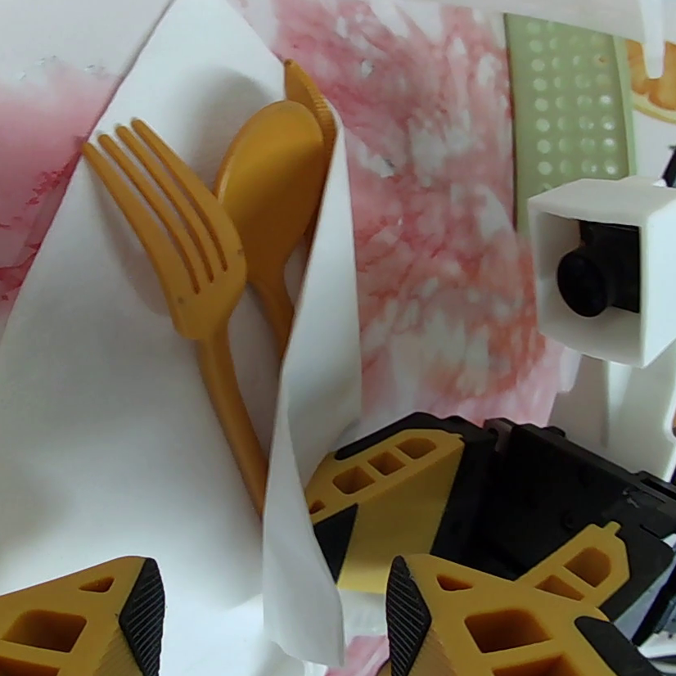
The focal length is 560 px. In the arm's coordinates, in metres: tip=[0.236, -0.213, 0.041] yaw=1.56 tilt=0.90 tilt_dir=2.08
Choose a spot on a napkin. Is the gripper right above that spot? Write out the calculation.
Napkin: at (89, 459)
Where the gripper would land: (120, 504)
Offset right in the image ≈ -0.006 m
Offset up in the image ≈ 0.012 m
Image right, in the arm's axes = (cos(yaw), sin(yaw)) = (cos(1.56), sin(1.56)) = (0.011, 1.000)
Image up, in the arm's axes = (-sin(yaw), cos(yaw)) = (-1.000, 0.011)
Move = offset right · image right + offset up · image up = -0.006 · (0.011, 1.000) + 0.012 · (-1.000, 0.011) = (-0.012, -0.006) m
New position = tip + move = (0.236, -0.213) + (-0.012, -0.006) = (0.224, -0.219) m
Length of the move = √((-0.012)² + (-0.006)²) = 0.013 m
Lined up (within 0.02 m)? 0.013 < 0.02, so yes
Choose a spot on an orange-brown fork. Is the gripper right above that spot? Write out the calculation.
Orange-brown fork: at (196, 248)
Where the gripper would land: (120, 504)
Offset right in the image ≈ 0.014 m
Offset up in the image ≈ 0.056 m
Image right, in the arm's axes = (cos(yaw), sin(yaw)) = (cos(1.56), sin(1.56)) = (0.011, 1.000)
Image up, in the arm's axes = (-sin(yaw), cos(yaw)) = (-1.000, 0.011)
Move = offset right · image right + offset up · image up = 0.014 · (0.011, 1.000) + 0.056 · (-1.000, 0.011) = (-0.056, 0.015) m
New position = tip + move = (0.236, -0.213) + (-0.056, 0.015) = (0.180, -0.198) m
Length of the move = √((-0.056)² + 0.015²) = 0.058 m
Lined up (within 0.02 m)? 0.058 ≥ 0.02, so no
